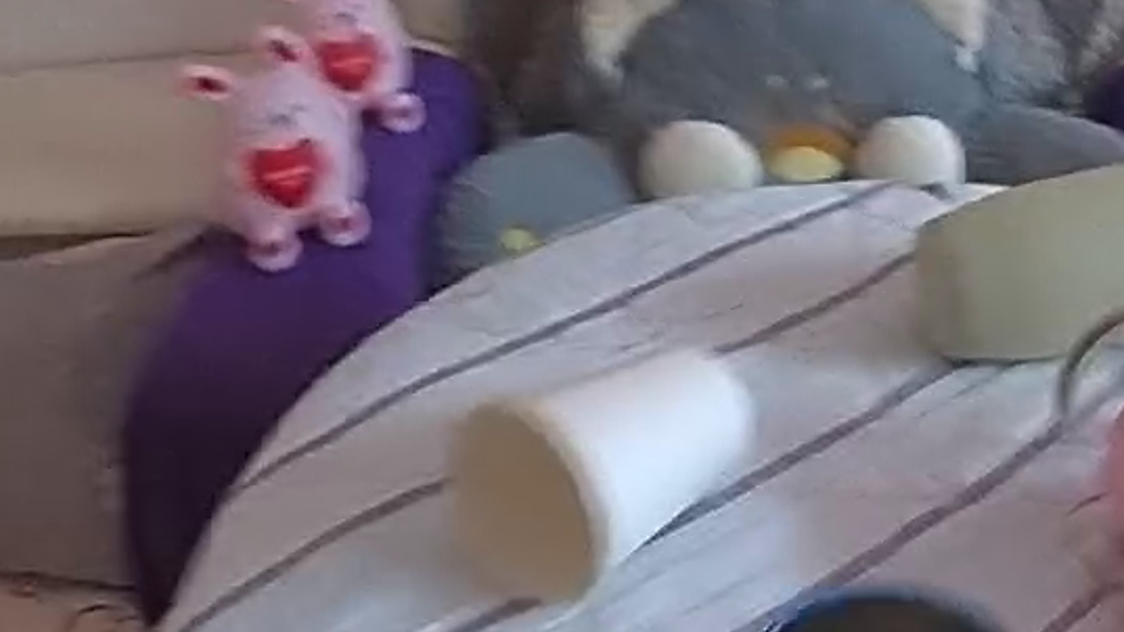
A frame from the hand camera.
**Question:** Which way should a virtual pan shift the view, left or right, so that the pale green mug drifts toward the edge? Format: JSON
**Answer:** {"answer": "left"}

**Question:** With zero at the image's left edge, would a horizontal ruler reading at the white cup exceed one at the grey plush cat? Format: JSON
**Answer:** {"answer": "no"}

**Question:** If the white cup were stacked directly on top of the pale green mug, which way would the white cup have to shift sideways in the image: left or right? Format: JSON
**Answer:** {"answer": "right"}

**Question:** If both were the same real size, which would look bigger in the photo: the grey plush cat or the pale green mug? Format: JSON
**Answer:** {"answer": "the pale green mug"}

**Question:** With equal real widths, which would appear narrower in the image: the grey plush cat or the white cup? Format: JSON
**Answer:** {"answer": "the grey plush cat"}

